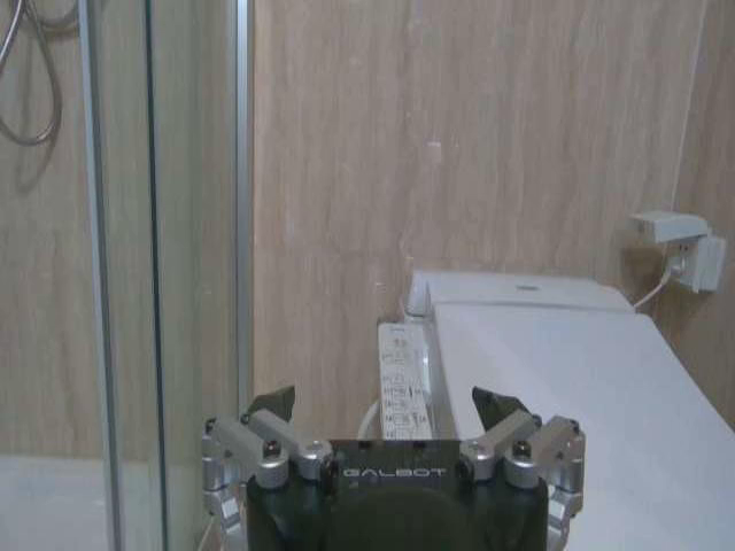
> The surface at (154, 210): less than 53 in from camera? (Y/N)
Y
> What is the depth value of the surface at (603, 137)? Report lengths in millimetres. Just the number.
946
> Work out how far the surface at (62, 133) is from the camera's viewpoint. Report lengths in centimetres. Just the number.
88.4
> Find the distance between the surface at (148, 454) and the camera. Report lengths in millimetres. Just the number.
561
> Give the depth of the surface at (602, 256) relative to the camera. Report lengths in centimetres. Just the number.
97.9
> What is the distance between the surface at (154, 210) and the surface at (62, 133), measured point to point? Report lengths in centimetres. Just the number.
57.4
